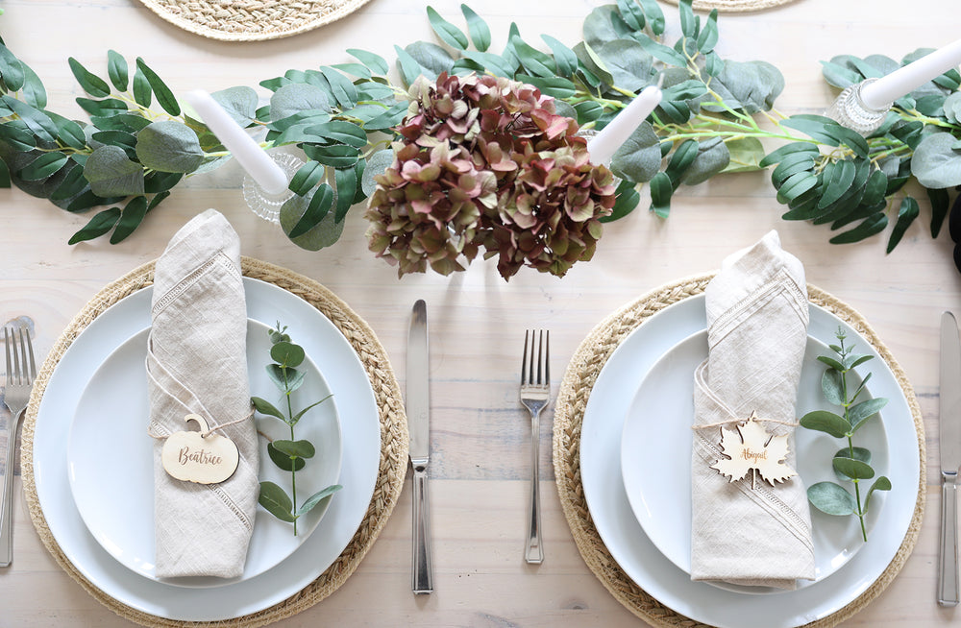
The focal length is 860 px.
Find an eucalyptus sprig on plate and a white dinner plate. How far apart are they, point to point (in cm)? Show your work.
Eucalyptus sprig on plate: pixel (289, 447), depth ≈ 63.8 cm
White dinner plate: pixel (284, 571), depth ≈ 67.1 cm
Difference across the image ≈ 10.2 cm
Depth difference = 67.1 - 63.8 = 3.3 cm
Distance = √(difference across the image² + depth difference²) = √(10.2² + 3.3²) = 10.7 cm
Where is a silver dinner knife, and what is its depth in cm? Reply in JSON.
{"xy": [421, 448], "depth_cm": 69.2}
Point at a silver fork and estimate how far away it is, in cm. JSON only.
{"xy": [534, 406], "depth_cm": 70.1}
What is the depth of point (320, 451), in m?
0.67
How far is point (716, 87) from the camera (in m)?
0.73
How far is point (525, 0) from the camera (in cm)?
74.6
